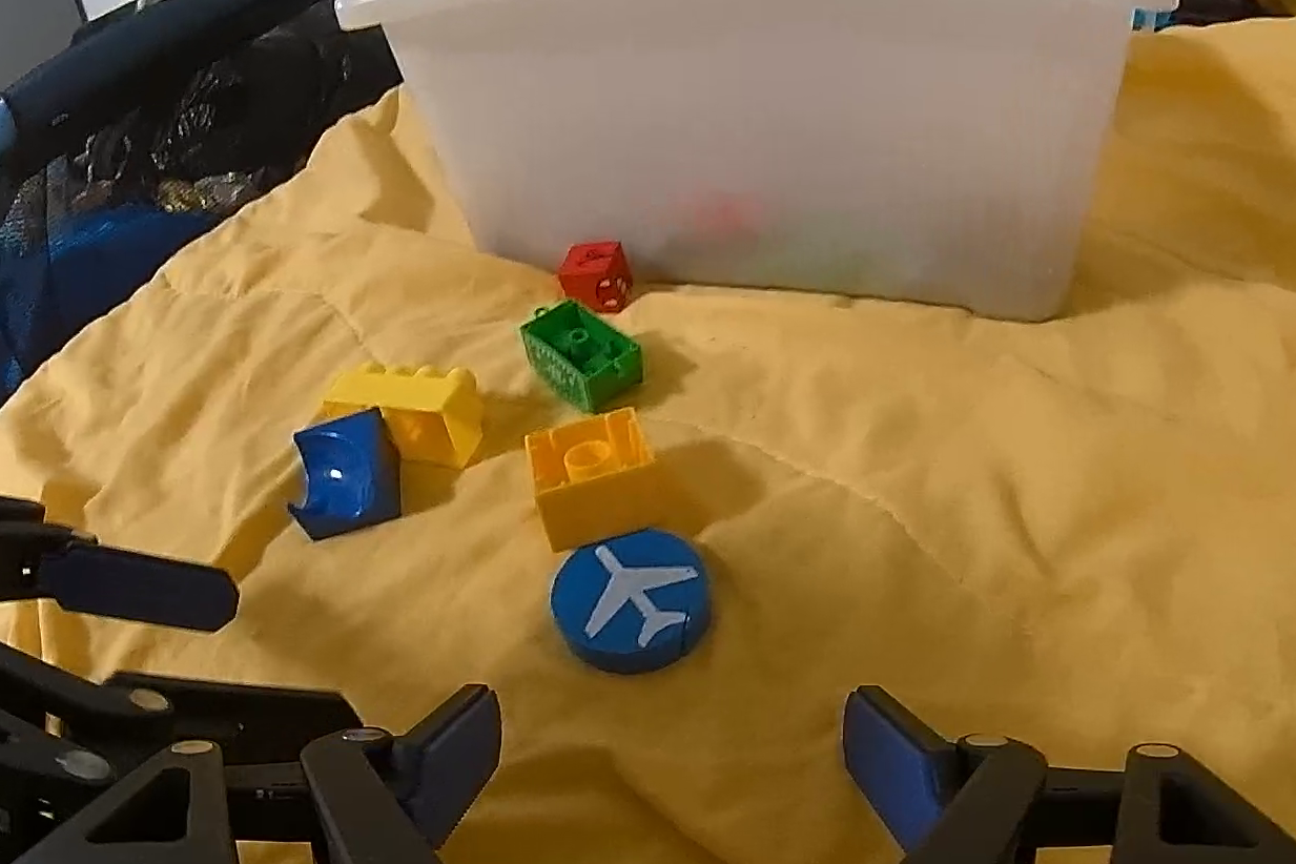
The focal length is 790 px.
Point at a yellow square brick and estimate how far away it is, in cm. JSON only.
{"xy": [592, 476], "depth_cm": 19.9}
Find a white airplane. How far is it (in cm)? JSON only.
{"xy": [619, 585], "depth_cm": 19.2}
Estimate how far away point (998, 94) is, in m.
0.19
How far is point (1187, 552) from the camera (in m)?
0.18
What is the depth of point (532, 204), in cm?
27.6
